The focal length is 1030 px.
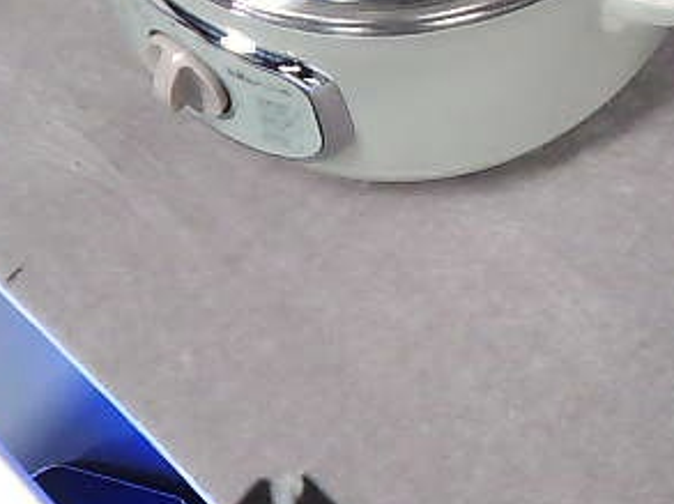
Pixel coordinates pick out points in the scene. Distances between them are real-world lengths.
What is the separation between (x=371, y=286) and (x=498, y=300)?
0.177 ft

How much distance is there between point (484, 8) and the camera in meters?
0.334

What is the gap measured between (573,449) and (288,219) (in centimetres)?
15.6

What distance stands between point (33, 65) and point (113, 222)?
0.311 ft

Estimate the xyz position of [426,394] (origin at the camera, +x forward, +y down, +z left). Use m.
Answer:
(0.431, 0.060, -0.037)

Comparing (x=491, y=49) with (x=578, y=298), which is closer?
(x=491, y=49)

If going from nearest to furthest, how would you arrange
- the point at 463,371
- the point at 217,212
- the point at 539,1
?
the point at 539,1 → the point at 463,371 → the point at 217,212

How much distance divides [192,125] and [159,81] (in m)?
0.100

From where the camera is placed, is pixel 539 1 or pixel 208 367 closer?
pixel 539 1

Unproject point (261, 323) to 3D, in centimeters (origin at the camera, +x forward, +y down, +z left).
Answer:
(44.8, 3.1, 3.3)

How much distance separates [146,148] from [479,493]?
217 mm

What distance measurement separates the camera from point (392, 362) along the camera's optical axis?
0.437 meters

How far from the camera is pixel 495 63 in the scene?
0.357m

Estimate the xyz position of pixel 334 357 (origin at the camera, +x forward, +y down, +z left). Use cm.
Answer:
(44.0, 4.5, 0.1)

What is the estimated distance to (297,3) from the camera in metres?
0.342

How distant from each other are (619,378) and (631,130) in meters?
0.112

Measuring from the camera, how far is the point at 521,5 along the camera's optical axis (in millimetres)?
335

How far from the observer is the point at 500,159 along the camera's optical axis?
42.9cm

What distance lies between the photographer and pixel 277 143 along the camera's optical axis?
0.401 meters

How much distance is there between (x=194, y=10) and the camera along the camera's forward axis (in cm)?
35.8

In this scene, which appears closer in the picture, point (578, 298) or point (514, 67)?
point (514, 67)

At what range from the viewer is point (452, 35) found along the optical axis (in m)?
0.339

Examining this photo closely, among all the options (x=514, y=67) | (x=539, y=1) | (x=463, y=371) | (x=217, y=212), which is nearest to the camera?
(x=539, y=1)
